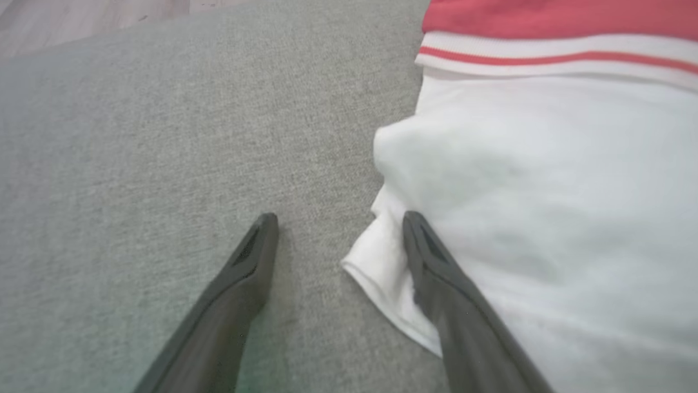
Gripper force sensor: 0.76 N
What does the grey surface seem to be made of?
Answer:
Woven fabric
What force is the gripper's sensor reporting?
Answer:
The gripper's force sensor is reporting 0.76 N.
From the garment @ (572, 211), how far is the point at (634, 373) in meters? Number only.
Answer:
0.037
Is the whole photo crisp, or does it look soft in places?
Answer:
It looks soft and slightly blurry in places, especially toward the edges.
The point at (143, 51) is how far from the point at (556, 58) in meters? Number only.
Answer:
0.206
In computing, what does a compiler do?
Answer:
Translates source code into lower-level code
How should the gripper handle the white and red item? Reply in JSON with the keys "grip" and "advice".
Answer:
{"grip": "gentle pinch", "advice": "Pinch a raised fold and lift slowly so the cloth doesn't slip or snag."}
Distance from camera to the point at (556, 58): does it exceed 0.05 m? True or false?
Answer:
True.
